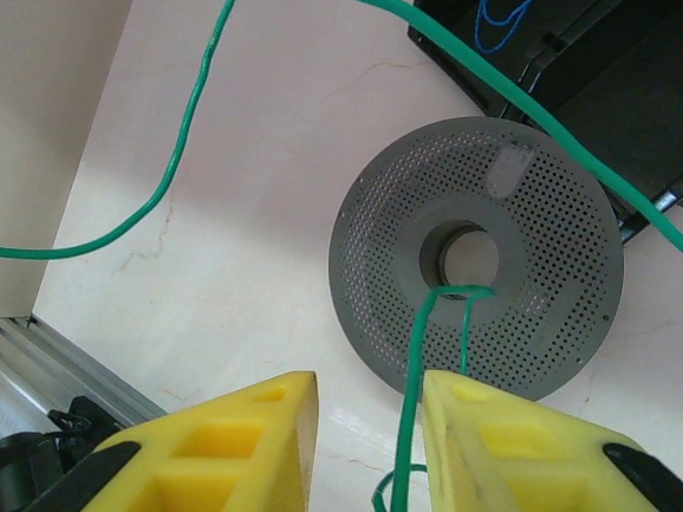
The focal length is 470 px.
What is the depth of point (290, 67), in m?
0.489
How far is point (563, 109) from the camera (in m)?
0.357
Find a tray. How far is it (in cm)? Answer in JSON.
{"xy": [650, 75], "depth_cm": 33.4}
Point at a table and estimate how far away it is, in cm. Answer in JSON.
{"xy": [225, 240], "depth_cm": 49.5}
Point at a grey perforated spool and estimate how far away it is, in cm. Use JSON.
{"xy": [542, 240], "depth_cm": 29.6}
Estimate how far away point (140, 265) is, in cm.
54.9
